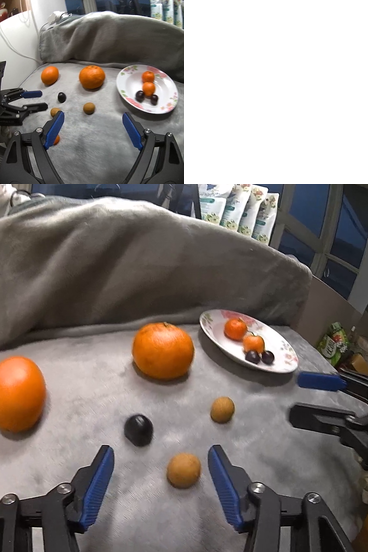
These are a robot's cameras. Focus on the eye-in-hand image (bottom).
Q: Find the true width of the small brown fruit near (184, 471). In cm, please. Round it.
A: around 3 centimeters
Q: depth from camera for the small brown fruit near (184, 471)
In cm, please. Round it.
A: around 14 centimeters
